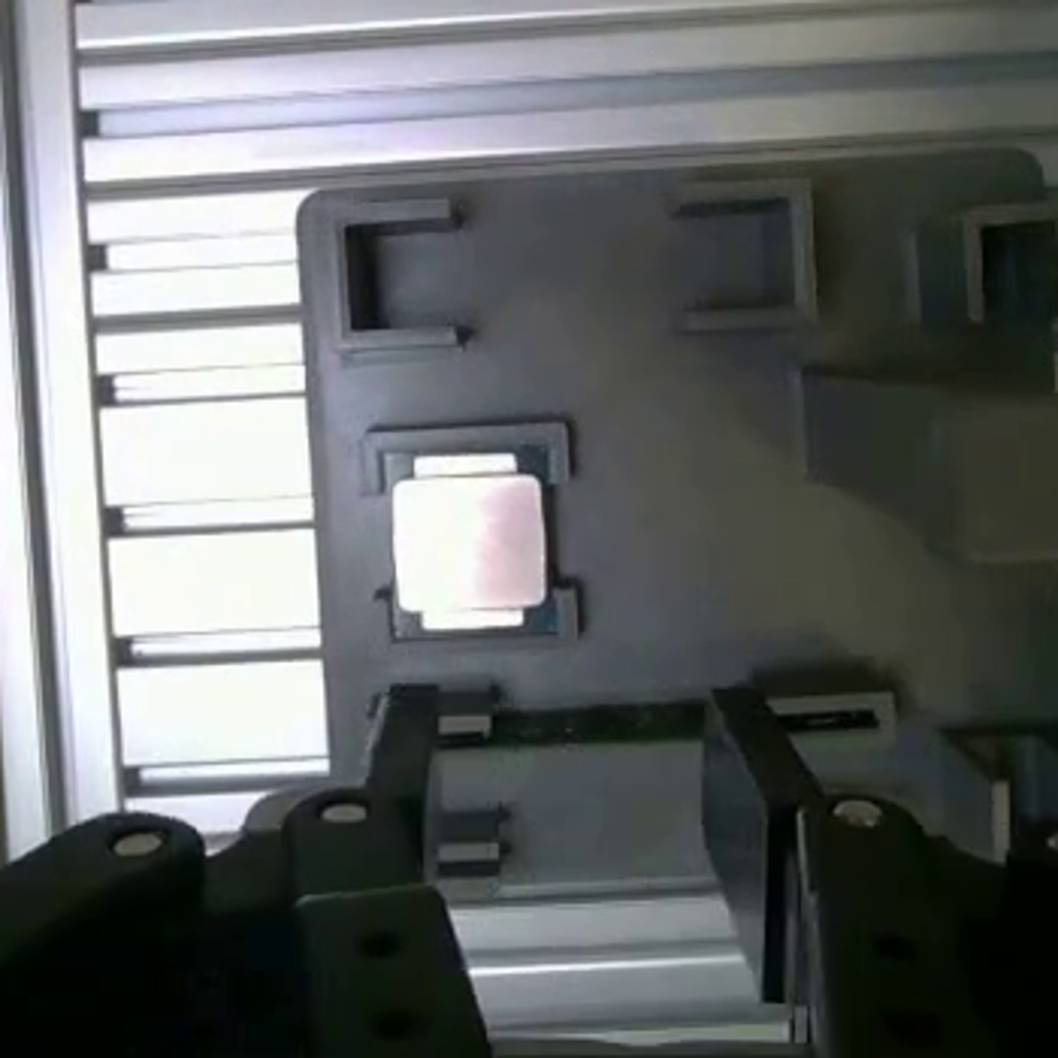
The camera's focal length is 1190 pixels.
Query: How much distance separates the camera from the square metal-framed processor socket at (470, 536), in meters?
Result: About 0.330 m.
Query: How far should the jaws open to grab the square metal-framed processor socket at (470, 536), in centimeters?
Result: About 4.2 cm.
